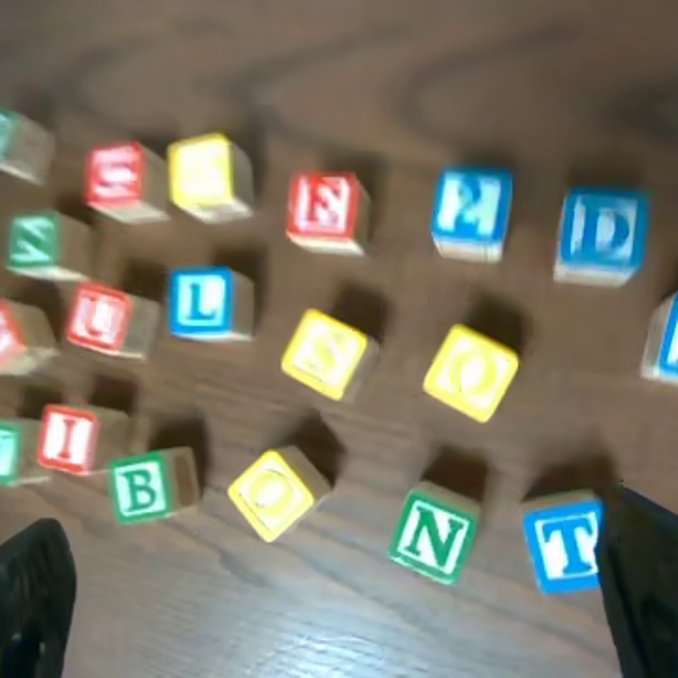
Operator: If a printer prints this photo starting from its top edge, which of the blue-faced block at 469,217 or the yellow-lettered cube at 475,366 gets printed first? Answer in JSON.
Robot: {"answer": "the blue-faced block"}
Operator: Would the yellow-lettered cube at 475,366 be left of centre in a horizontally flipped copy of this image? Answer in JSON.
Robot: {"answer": "yes"}
